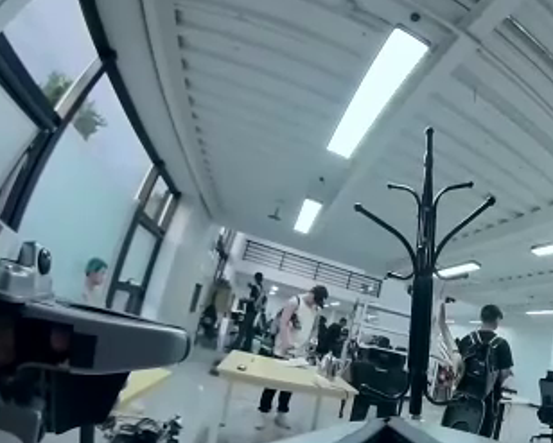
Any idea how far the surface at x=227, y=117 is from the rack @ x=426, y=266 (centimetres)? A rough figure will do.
275 cm.
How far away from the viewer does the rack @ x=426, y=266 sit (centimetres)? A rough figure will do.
59 cm.
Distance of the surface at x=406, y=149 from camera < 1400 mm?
No.
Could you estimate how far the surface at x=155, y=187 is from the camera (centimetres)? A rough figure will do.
397 cm.
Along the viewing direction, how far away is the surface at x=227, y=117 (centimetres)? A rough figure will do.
292 cm.
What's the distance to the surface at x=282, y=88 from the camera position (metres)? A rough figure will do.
2.29 m.
